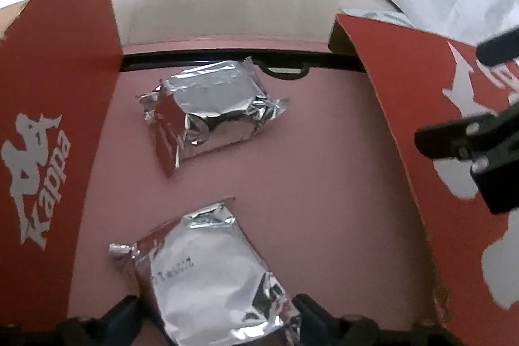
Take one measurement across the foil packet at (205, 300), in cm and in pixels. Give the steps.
Physical size ≈ 5.4 cm
Endpoints: (160, 326), (267, 266)
Size in the image = sqrt((267 - 160)^2 + (326 - 266)^2) = 123 px
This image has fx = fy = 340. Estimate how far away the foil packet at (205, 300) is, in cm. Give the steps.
Distance from the camera = focal length * physical size / size in the image = 340 * 5.4 / 123 = 14.9 cm
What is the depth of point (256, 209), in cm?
19.5
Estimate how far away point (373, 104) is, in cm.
24.1
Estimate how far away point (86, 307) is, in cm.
17.0
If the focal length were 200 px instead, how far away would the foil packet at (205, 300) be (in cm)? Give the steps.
Distance from the camera = focal length * physical size / size in the image = 200 * 5.4 / 123 = 8.8 cm
